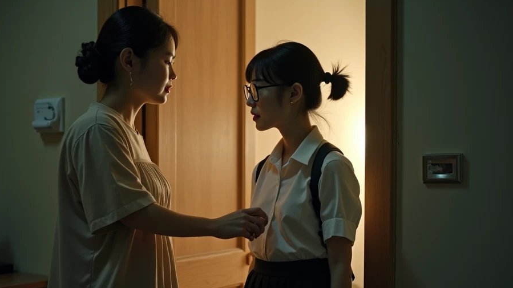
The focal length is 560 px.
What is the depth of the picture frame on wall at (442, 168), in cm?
146.9
